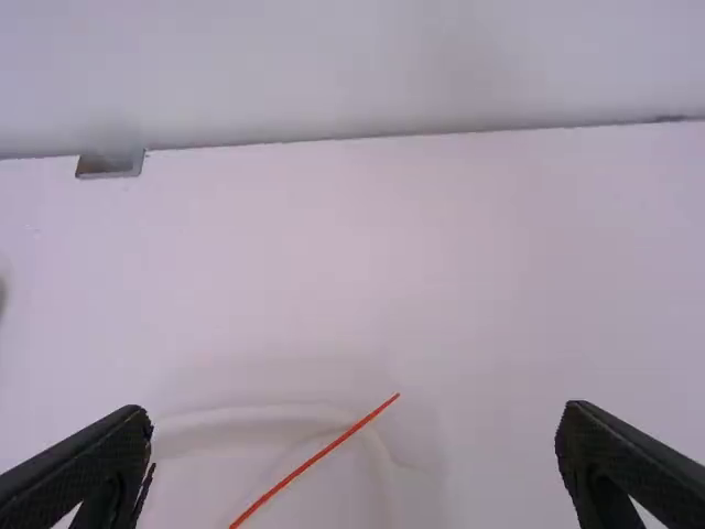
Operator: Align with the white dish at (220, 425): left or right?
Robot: left
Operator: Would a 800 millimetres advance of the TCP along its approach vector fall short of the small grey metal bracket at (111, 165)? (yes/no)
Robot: no
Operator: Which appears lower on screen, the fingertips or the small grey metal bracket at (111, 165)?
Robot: the fingertips
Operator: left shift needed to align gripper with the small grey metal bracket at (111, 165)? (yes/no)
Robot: yes
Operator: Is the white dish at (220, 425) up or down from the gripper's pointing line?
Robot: down
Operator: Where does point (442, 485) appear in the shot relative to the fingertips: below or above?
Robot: below
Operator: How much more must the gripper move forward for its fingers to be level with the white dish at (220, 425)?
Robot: 139 millimetres
